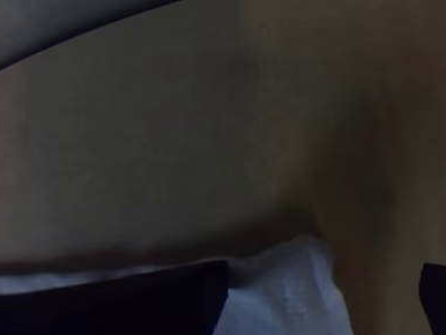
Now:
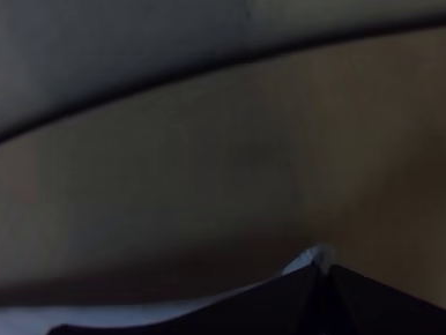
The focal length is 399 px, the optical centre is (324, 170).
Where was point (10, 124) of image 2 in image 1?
[0, 58]
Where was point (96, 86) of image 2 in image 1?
[89, 14]
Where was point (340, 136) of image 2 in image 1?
[335, 52]
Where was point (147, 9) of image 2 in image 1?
out of view
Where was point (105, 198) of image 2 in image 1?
[94, 118]
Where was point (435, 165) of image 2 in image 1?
[431, 82]
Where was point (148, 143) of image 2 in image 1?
[140, 62]
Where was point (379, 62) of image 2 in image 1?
out of view
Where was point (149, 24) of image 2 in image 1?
out of view
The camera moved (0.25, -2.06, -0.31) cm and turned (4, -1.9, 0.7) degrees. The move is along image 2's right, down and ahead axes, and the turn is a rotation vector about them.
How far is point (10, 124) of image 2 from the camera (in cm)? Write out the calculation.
In image 1: (0, 58)
Lens distortion: too large to triangulate
Estimated depth ≈ 15.8 cm
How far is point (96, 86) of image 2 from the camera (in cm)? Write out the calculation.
In image 1: (89, 14)
Lens distortion: too large to triangulate
Estimated depth ≈ 16.2 cm
